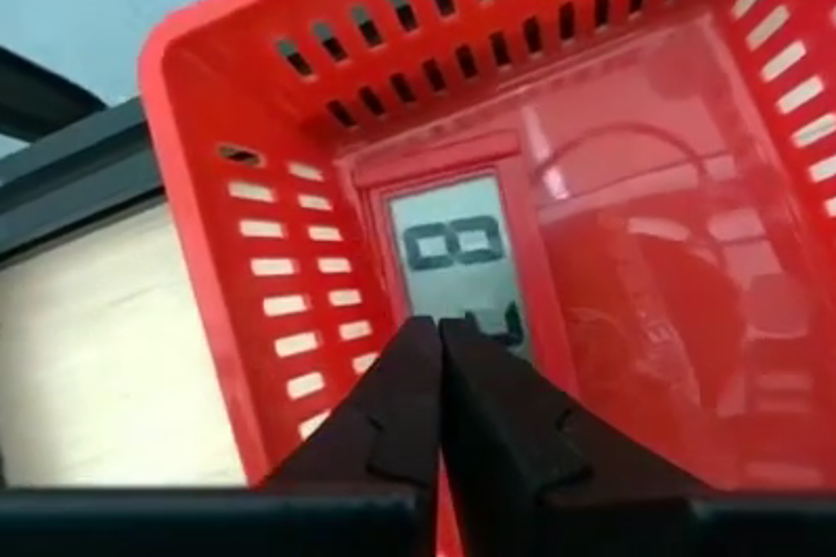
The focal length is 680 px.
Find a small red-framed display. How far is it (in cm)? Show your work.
Position in the image: (451, 208)
Edges: (387, 287), (543, 248)
Size in the image = √((543 - 387)² + (287 - 248)²) = 161 px
Physical size ≈ 3.3 cm
Distance from the camera = focal length × physical size / size in the image = 680 × 3.3 / 161 = 13.9 cm
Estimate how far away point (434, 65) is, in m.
0.135
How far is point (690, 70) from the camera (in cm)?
13.8
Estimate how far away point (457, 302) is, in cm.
13.0
